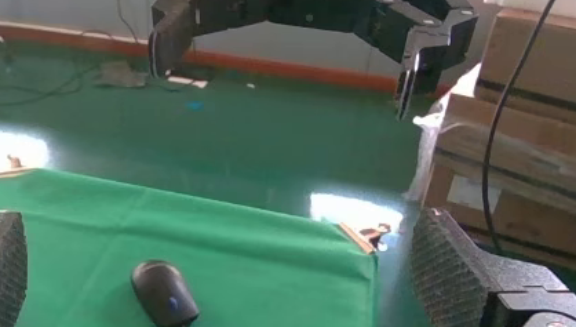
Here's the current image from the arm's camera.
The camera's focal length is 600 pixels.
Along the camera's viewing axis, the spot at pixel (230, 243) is 803 mm out.
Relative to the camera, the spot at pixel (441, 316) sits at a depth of 143 mm.
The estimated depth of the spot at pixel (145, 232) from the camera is 795 mm.
